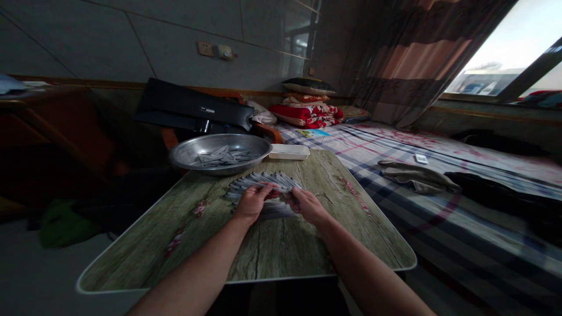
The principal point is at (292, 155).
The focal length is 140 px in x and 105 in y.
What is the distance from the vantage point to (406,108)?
5.658 ft

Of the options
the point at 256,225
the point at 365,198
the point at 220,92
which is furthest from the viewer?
the point at 220,92

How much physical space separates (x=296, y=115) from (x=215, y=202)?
1040 millimetres

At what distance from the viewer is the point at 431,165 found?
2.718ft

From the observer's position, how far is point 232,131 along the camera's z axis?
1.012 metres

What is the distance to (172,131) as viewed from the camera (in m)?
0.809

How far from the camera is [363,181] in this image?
66.5 centimetres

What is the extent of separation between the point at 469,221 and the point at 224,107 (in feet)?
4.786

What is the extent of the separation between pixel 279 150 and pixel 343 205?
0.467 m

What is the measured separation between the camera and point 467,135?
1.494 meters

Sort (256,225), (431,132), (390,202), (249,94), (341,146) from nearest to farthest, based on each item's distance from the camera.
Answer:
(256,225), (390,202), (341,146), (249,94), (431,132)

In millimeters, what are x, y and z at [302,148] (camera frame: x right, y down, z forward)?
(53, -55, 755)

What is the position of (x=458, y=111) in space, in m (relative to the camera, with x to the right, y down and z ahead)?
(1.798, -0.633, 1.472)

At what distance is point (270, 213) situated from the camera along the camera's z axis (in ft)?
1.252

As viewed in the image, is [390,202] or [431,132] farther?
[431,132]

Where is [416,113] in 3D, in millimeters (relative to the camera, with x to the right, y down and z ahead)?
(1511, -692, 1664)

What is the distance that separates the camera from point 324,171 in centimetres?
61.9

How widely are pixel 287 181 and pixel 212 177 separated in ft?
0.928

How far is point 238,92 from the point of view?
1.198 m

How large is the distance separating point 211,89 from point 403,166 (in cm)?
147.0

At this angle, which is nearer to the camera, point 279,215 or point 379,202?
point 279,215

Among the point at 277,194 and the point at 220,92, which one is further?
the point at 220,92

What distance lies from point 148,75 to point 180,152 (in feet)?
2.667
